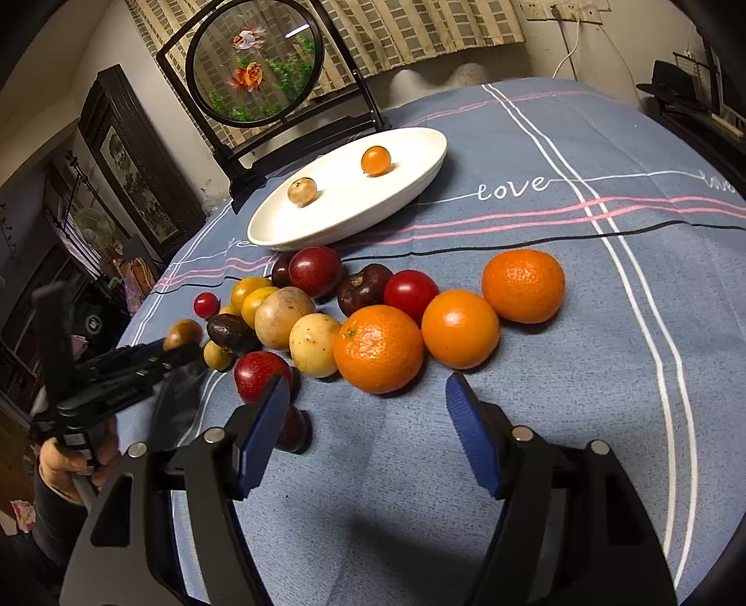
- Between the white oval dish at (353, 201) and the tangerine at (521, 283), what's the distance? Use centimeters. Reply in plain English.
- The white oval dish at (353, 201) and the tangerine at (521, 283) sit about 23.5 centimeters from each other.
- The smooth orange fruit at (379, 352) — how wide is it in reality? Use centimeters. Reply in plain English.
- A gripper closing on the smooth orange fruit at (379, 352) needs an opening of about 4.4 centimeters.
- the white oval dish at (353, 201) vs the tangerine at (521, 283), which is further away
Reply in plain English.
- Given the white oval dish at (353, 201) and the tangerine at (521, 283), the farther one from the lens is the white oval dish.
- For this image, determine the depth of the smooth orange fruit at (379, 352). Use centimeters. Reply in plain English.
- The camera is separated from the smooth orange fruit at (379, 352) by 12.9 centimeters.
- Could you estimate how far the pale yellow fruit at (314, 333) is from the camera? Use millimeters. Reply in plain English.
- The pale yellow fruit at (314, 333) appears at a camera distance of 156 millimeters.
